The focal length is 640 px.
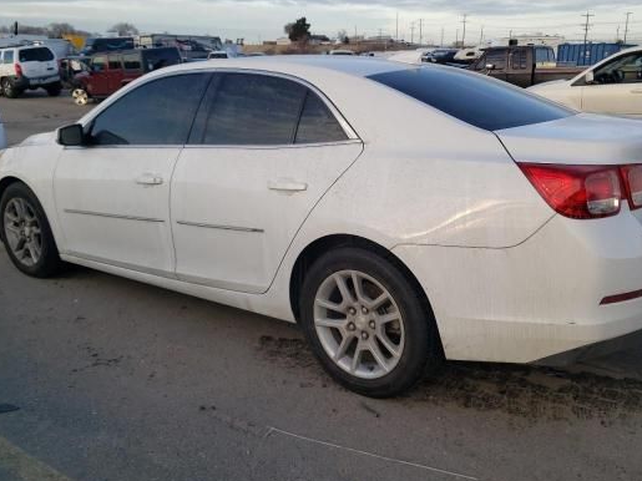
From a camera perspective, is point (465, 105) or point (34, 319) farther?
point (34, 319)

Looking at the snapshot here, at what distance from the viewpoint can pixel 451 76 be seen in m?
3.71

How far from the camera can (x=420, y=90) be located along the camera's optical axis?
10.7ft

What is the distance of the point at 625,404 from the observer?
3.06 m

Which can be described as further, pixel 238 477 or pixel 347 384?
pixel 347 384

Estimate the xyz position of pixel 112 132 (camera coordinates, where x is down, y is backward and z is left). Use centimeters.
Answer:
(-72, -433, 138)

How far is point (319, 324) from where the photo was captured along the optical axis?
10.8 ft

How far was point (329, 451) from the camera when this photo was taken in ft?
9.28

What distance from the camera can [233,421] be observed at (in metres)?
3.09

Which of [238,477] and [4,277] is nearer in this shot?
[238,477]

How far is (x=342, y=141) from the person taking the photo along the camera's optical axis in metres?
3.16

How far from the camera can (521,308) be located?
269 centimetres

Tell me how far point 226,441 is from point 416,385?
0.99 metres

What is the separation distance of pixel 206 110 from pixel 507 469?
2526mm

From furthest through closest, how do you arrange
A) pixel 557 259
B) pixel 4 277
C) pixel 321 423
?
pixel 4 277 → pixel 321 423 → pixel 557 259

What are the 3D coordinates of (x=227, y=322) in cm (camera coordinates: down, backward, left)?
(53, -422, 60)

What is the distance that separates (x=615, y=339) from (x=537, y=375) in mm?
755

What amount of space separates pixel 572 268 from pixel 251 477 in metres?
1.55

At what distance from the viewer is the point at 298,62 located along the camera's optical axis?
359 centimetres

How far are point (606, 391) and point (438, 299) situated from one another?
1.08m

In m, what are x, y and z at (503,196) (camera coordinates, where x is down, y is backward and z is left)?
(-0.18, -2.65, -0.76)

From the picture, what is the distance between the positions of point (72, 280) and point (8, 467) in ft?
7.77

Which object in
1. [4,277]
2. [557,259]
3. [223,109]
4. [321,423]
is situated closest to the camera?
[557,259]
